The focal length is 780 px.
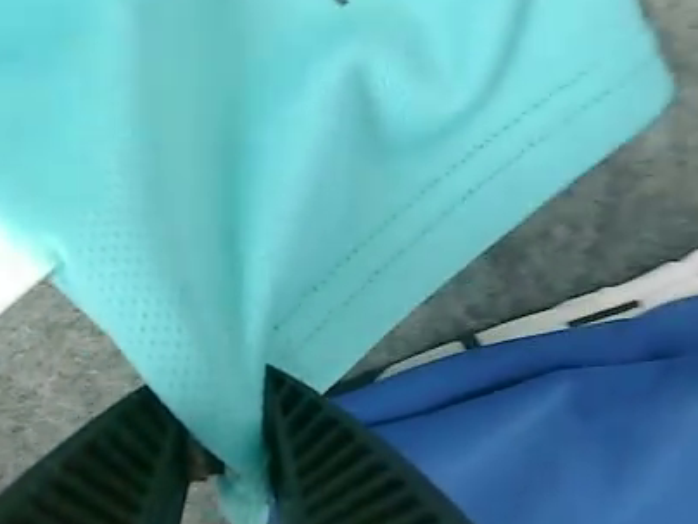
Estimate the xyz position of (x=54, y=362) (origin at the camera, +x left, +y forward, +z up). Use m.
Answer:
(0.081, 0.210, -0.028)

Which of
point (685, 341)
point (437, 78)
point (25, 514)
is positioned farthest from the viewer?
point (685, 341)

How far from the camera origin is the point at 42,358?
20.9 centimetres

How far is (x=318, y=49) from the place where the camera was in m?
0.16

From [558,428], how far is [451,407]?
0.085ft

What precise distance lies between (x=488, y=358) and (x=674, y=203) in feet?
0.22

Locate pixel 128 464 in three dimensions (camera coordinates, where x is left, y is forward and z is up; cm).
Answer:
(2.9, 10.2, -2.7)

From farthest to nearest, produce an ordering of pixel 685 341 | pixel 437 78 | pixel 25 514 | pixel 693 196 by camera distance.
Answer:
pixel 693 196, pixel 685 341, pixel 437 78, pixel 25 514

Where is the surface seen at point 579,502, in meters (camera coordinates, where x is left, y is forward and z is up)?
(-0.058, 0.203, -0.061)

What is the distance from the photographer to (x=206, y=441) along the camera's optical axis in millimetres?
121

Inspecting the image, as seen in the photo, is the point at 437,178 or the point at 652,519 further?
the point at 652,519

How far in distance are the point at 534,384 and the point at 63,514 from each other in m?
0.13

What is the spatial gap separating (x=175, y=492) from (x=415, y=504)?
0.114 feet

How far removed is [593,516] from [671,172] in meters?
0.09

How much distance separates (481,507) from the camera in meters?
0.20

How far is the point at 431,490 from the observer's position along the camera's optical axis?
0.324 feet

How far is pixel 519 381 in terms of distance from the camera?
19.8cm

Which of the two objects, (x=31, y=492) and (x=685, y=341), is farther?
(x=685, y=341)

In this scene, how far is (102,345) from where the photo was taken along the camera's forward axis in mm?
210

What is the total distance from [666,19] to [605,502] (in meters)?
0.12

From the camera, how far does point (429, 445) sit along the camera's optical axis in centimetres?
19.7

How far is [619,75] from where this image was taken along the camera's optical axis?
0.19m

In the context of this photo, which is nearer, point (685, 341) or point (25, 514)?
point (25, 514)
